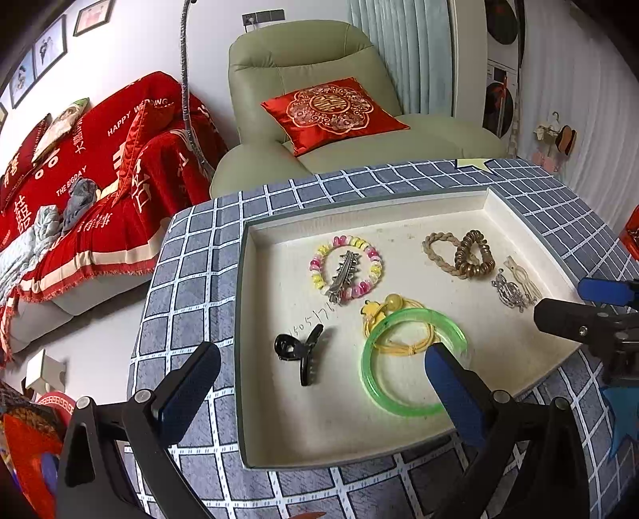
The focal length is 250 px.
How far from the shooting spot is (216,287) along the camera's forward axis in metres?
0.226

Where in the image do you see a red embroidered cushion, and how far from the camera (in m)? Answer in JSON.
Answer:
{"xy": [332, 112], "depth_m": 0.704}

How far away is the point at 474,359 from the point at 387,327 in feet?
0.233

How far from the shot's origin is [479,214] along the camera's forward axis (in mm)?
254

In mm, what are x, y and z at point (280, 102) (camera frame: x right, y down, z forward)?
(-157, -645, 762)

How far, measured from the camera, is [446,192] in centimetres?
24.0

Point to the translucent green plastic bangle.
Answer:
[374,383]

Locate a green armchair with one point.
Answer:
(312, 52)

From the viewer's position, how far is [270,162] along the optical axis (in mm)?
580

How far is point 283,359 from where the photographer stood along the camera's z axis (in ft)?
0.517

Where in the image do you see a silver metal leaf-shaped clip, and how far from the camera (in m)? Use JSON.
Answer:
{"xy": [344, 276], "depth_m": 0.198}

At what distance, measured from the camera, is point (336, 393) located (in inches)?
5.78

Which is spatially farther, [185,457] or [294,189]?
[294,189]

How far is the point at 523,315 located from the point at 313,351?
0.183 m

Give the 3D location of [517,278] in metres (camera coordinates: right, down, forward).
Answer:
(0.189, 0.005, 0.184)

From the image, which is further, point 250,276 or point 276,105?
point 276,105

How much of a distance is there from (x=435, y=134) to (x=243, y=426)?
90.5 cm

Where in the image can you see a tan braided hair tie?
[437, 248]

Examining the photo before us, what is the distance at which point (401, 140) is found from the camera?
0.646 metres

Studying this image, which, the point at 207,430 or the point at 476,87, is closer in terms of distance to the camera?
the point at 207,430

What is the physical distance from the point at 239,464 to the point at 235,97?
1.201 m

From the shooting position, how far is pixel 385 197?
237 millimetres
